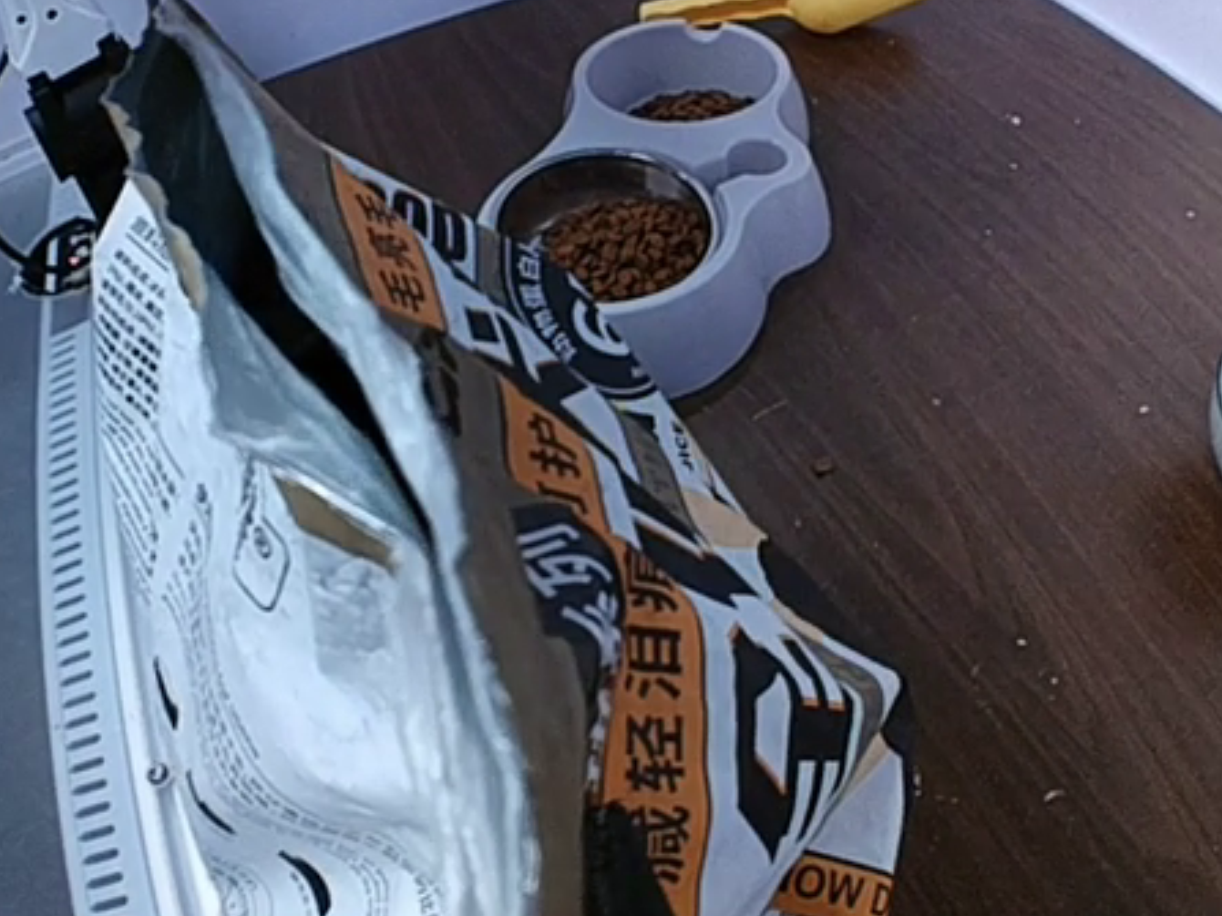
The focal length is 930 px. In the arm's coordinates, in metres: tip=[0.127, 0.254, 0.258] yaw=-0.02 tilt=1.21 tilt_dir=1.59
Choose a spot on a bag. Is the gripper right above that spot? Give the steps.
Bag: pixel (567, 597)
Where the gripper would land: (568, 840)
Offset right in the image ~ 0.001 m
Offset up in the image ~ 0.026 m
Image right, in the arm's axes = (cos(yaw), sin(yaw)) = (cos(-0.02), sin(-0.02)) = (1.000, -0.020)
Image up, in the arm's axes = (-sin(yaw), cos(yaw)) = (0.020, 1.000)
Move = offset right * image right + offset up * image up = 0.001 * (1.000, -0.020) + 0.026 * (0.020, 1.000) = (0.002, 0.026) m
Target = tip + move = (0.127, 0.254) + (0.002, 0.026) = (0.129, 0.280) m
Distance to move = sqrt(0.002**2 + 0.026**2) = 0.026 m
Lined up (within 0.02 m)? 0.026 >= 0.02, so no
